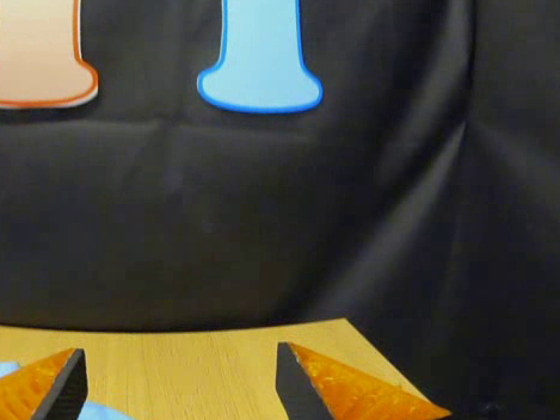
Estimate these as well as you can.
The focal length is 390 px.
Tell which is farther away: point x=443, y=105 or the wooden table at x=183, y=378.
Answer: Point x=443, y=105.
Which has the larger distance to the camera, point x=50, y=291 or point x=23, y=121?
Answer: Point x=50, y=291.
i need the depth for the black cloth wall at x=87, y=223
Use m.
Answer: 0.41 m.
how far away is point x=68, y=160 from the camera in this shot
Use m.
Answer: 0.38 m.
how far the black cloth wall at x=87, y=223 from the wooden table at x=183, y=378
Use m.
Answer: 0.24 m.
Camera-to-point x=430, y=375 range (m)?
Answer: 0.78 m.
